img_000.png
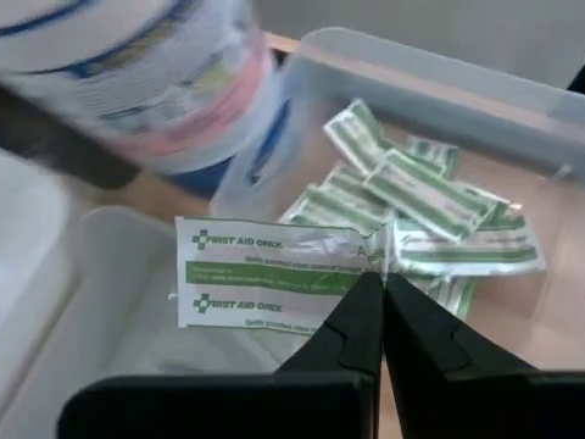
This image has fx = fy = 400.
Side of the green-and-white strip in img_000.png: right.
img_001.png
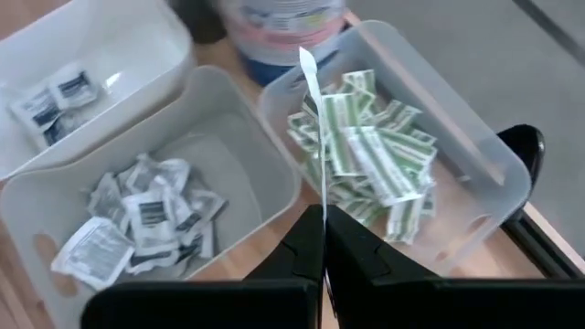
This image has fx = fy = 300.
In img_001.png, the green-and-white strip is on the right.
